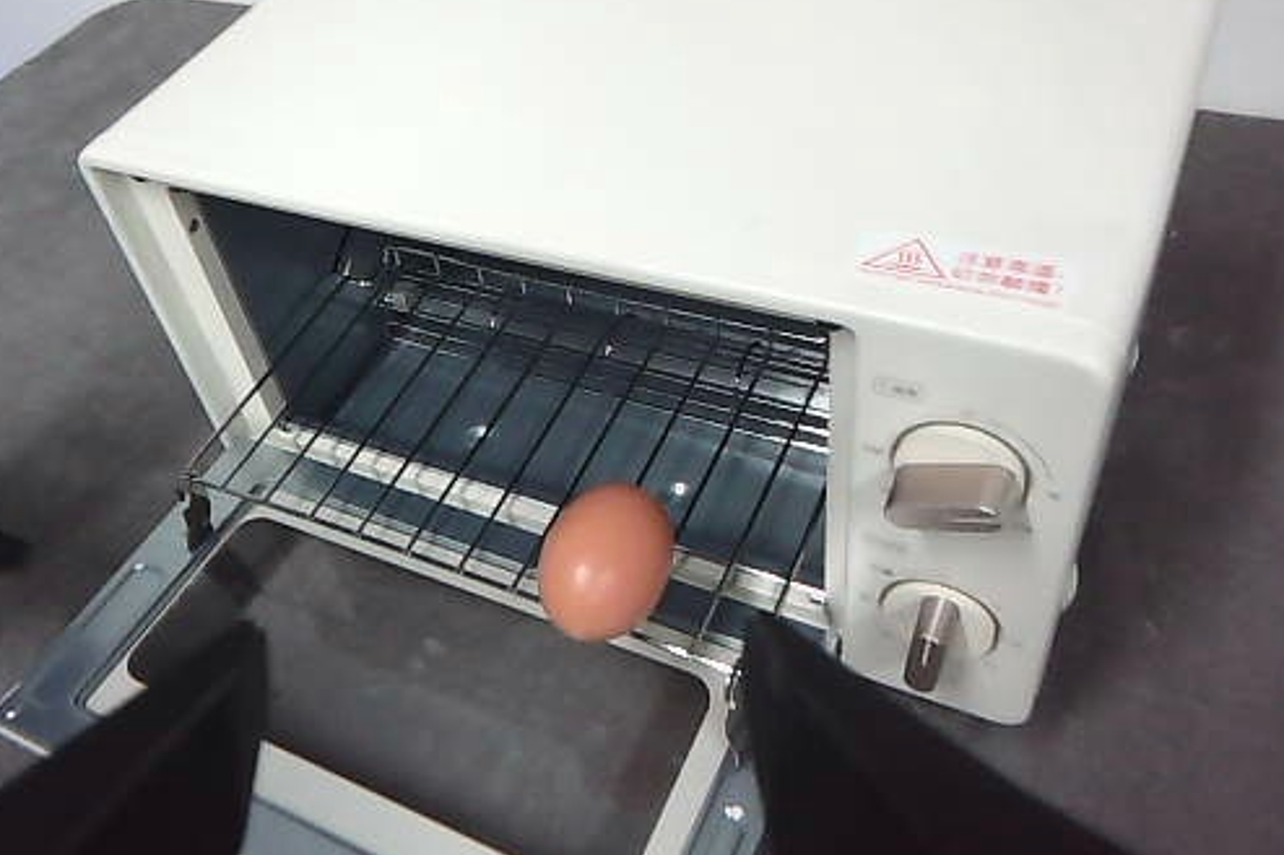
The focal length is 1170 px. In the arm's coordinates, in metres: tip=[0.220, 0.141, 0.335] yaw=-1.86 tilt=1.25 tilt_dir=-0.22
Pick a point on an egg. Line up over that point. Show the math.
Egg: pixel (604, 557)
Going straight down, the gripper lands: below the picture
Gap right in the picture ≈ -0.008 m
Gap up in the picture ≈ 0.197 m
Picture right, in the arm's axes = (cos(yaw), sin(yaw)) = (cos(-1.86), sin(-1.86)) = (-0.285, -0.958)
Picture up, in the arm's axes = (-sin(yaw), cos(yaw)) = (0.958, -0.285)
Move = gap right × picture right + gap up × picture up = -0.008 × (-0.285, -0.958) + 0.197 × (0.958, -0.285) = (0.191, -0.048) m
Target = tip + move = (0.220, 0.141) + (0.191, -0.048) = (0.411, 0.093) m
Length of the move = √(0.191² + (-0.048)²) = 0.197 m
Lined up before the move (within 0.02 m)? 0.197 ≥ 0.02, so no
